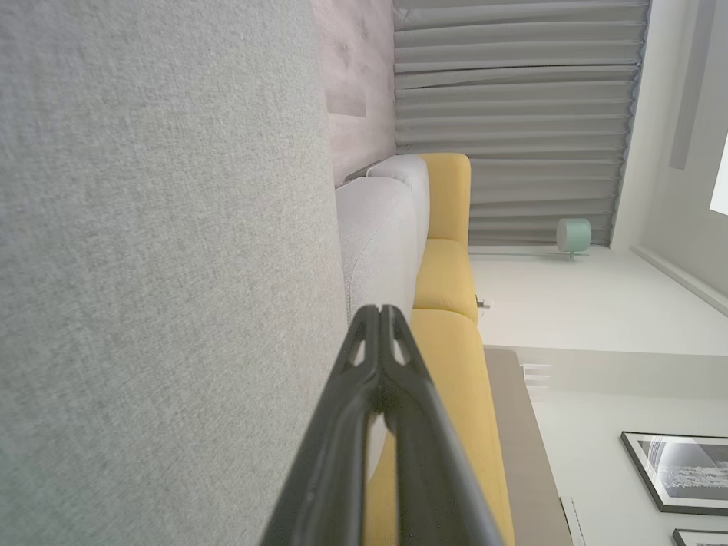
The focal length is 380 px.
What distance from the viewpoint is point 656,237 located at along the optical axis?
3148mm

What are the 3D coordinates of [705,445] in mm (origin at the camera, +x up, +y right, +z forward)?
(-785, 1560, 1557)

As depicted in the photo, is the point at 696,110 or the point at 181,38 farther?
the point at 696,110

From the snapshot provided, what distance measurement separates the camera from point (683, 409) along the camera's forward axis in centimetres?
180.0

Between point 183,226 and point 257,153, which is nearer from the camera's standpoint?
point 183,226

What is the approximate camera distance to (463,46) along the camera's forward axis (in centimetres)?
322.1

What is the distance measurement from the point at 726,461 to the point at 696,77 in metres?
2.758

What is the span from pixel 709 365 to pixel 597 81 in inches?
97.36

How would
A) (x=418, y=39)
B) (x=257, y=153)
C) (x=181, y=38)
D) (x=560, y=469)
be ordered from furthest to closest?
1. (x=418, y=39)
2. (x=560, y=469)
3. (x=257, y=153)
4. (x=181, y=38)

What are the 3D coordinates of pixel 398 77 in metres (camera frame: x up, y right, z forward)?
(1.758, 0.310, 3.417)

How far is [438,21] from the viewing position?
319.9 centimetres

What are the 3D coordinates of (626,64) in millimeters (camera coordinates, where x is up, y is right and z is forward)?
(1725, 2164, 2998)

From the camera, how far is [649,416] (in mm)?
1777

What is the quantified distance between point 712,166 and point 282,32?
133.99 inches

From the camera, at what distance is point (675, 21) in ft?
9.064

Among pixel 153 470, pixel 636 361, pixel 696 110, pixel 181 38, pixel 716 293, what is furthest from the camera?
pixel 696 110

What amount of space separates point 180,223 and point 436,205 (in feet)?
9.084

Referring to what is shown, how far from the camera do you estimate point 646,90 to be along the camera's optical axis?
297.5 centimetres

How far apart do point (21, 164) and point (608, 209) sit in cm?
412.8

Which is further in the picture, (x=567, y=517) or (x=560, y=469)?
(x=560, y=469)

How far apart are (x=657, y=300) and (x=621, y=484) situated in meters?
1.487

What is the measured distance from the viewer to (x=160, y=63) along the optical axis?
169 mm

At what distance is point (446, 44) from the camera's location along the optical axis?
127.74 inches
